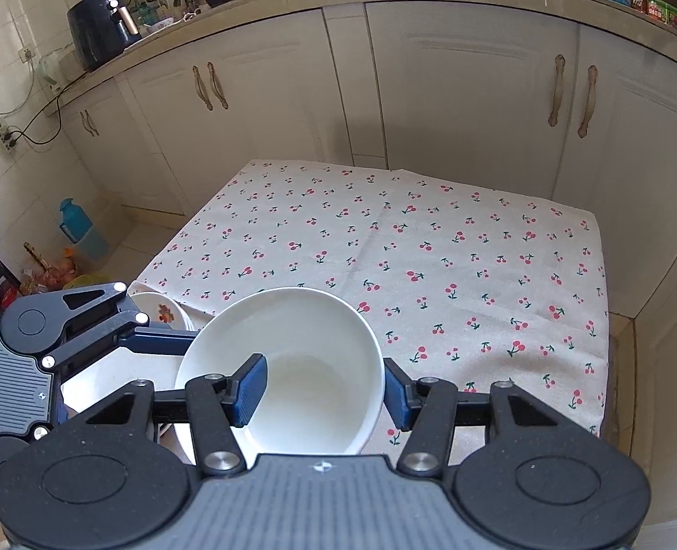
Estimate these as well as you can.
distance camera the point at (237, 357)
A rough figure will do.
~16 centimetres.
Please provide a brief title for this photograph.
Robotic Gripper in a Kitchen
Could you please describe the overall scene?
The view shows a kitchen with pale cabinets, a countertop running along the top, and a surface covered by a white cloth with a red cherry pattern. In the foreground, a dark mechanical gripper with blue fingertips is positioned around a white bowl. Further dishes lie to the left, and assorted items rest near the tiled wall.
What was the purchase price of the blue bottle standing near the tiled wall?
The photo cannot show its price.
